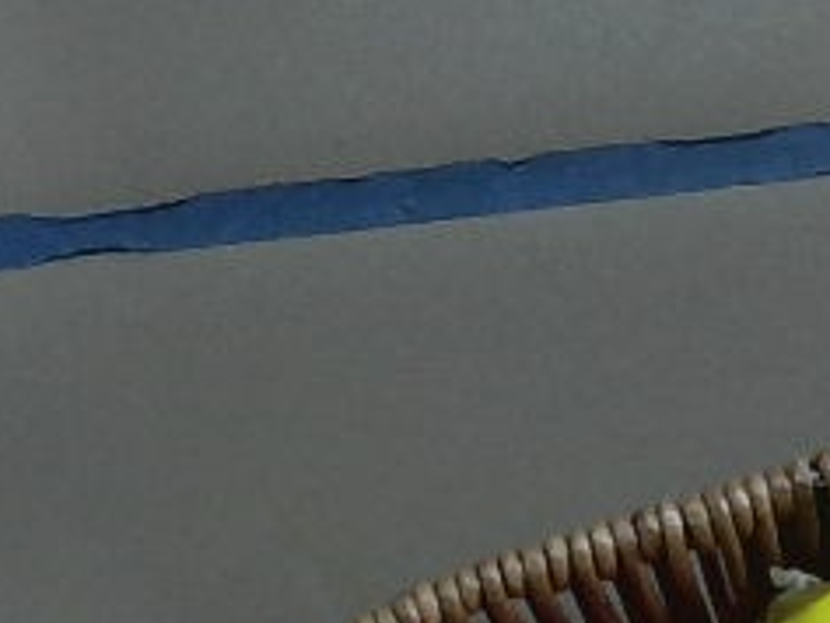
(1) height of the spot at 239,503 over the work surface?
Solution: 0 mm
